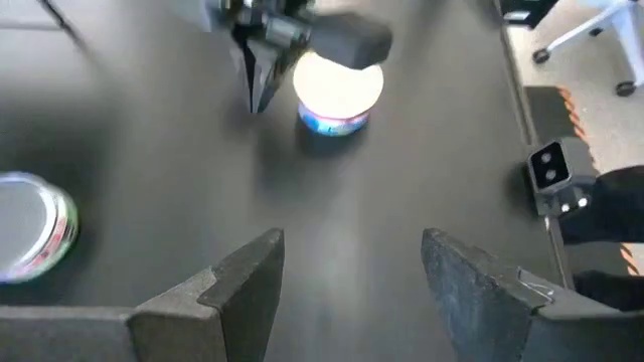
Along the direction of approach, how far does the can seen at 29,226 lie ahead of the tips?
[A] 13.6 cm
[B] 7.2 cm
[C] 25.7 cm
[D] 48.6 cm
[A]

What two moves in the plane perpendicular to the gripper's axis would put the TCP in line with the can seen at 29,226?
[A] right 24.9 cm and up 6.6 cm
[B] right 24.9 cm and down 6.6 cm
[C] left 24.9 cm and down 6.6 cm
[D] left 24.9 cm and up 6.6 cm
[C]

